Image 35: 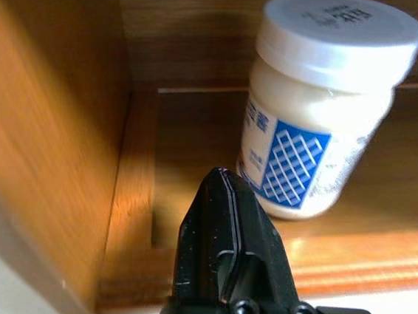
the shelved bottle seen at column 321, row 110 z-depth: 10.5 cm.
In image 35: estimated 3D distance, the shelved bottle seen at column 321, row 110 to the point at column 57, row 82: 8.7 cm.
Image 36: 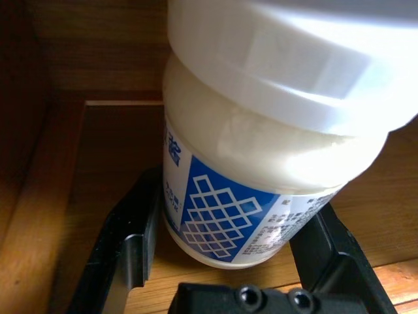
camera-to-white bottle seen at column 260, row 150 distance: 5.3 cm.
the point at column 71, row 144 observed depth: 14.3 cm.
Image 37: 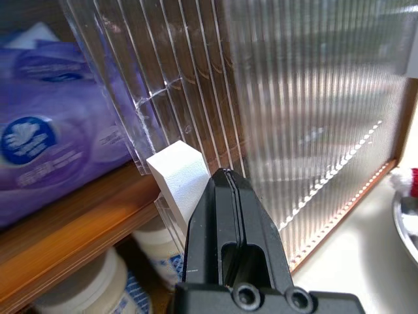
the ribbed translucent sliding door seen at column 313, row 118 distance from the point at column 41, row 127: 15.9 cm.
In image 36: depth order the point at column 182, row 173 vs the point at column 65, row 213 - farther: The point at column 65, row 213.
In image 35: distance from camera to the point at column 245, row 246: 6.9 cm.
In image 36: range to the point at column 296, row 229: 7.5 cm.
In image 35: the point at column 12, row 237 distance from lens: 6.4 cm.
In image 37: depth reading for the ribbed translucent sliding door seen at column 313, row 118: 17.1 cm.
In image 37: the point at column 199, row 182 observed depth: 9.8 cm.
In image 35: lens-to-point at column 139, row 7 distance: 19.2 cm.
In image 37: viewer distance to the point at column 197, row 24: 11.6 cm.
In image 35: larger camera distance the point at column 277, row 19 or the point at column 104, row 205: The point at column 104, row 205.
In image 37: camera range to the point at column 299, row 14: 13.5 cm.
